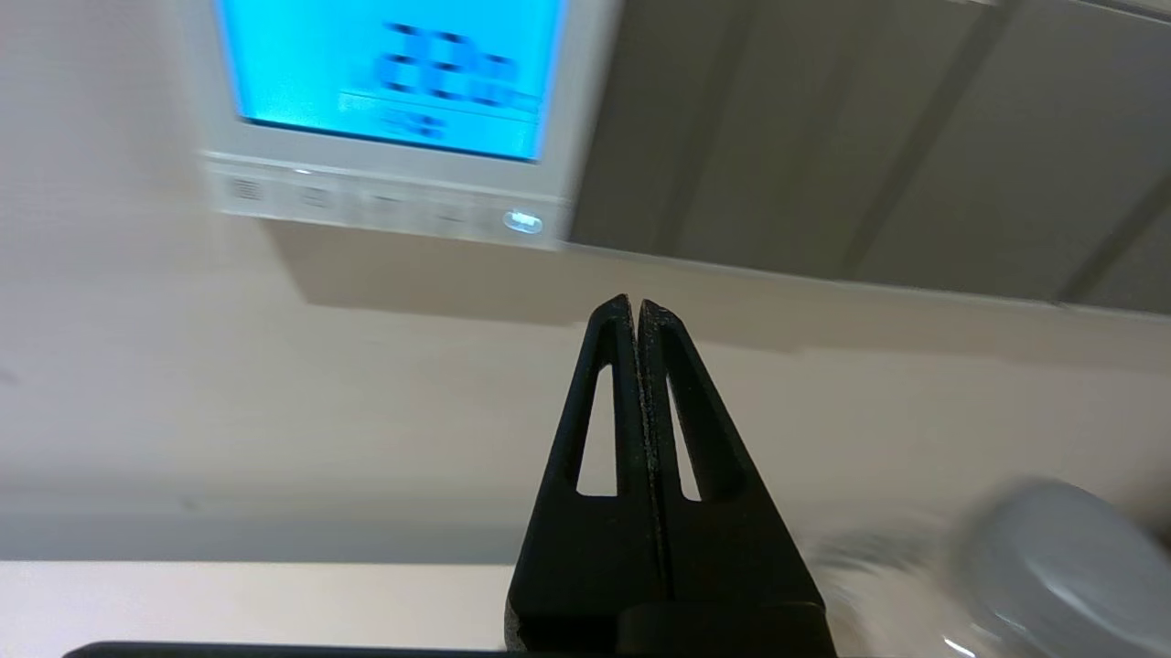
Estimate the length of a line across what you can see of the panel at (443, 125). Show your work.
Actual span ≈ 8.7 cm
Edges: (197, 125), (593, 125)
Span in pixels = 593 − 197 = 396 px
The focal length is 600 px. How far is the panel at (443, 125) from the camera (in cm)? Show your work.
Depth = focal length × actual span / span in pixels = 600 × 8.7 / 396 = 13.2 cm
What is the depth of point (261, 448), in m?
0.237
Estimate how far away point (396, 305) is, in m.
0.192
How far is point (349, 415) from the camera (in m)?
0.228
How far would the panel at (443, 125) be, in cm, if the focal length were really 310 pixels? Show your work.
Depth = focal length × actual span / span in pixels = 310 × 8.7 / 396 = 6.8 cm
